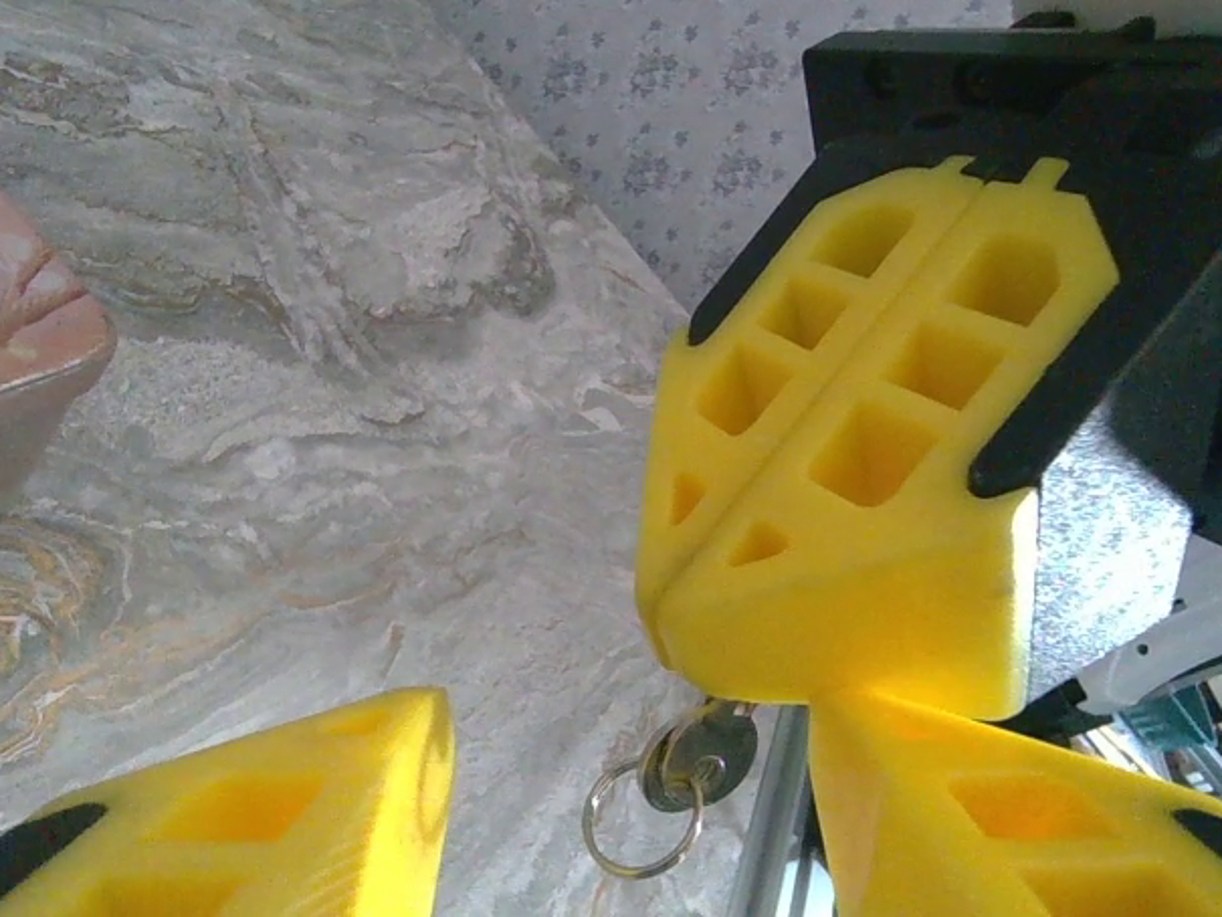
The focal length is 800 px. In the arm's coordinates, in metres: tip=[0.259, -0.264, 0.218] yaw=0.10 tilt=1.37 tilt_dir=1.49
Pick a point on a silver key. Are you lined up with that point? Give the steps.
Silver key: pixel (709, 744)
Spot straight below the gripper: (635, 731)
Gap right in the picture ≈ 0.011 m
Gap up in the picture ≈ 0.002 m
Picture right, in the arm's axes = (cos(yaw), sin(yaw)) = (cos(0.10), sin(0.10)) = (0.995, 0.100)
Picture up, in the arm's axes = (-sin(yaw), cos(yaw)) = (-0.100, 0.995)
Move = gap right × picture right + gap up × picture up = 0.011 × (0.995, 0.100) + 0.002 × (-0.100, 0.995) = (0.011, 0.003) m
Target = tip + move = (0.259, -0.264) + (0.011, 0.003) = (0.270, -0.261) m
Distance to move = √(0.011² + 0.003²) = 0.011 m
Lined up (within 0.02 m)? 0.011 < 0.02, so yes
